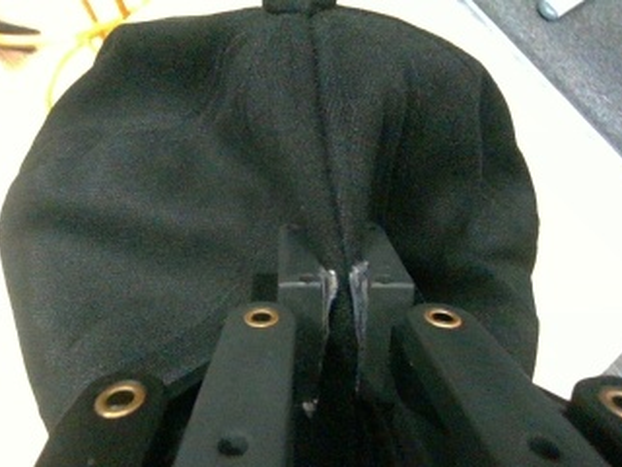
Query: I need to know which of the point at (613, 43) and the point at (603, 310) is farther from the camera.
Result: the point at (613, 43)
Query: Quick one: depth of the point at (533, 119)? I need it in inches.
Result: 17.8 inches
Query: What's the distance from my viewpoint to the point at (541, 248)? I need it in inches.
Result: 16.4 inches
